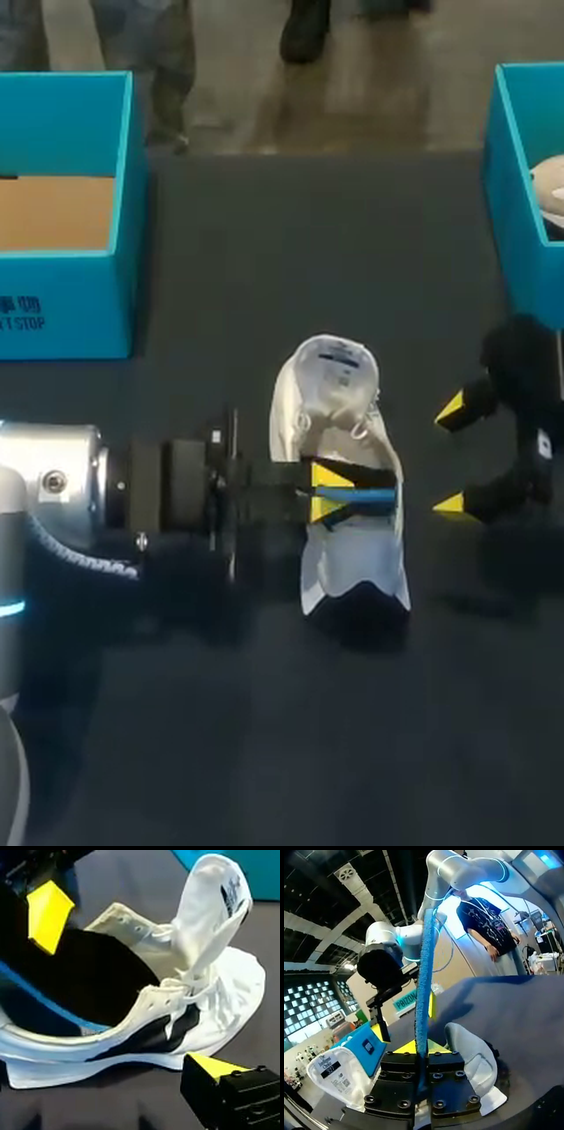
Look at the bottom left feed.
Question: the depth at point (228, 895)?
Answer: 15.8 centimetres

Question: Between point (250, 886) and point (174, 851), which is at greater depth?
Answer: Point (174, 851)

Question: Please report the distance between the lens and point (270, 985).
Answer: 32.4 centimetres

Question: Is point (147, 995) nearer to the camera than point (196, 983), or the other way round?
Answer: Point (147, 995)

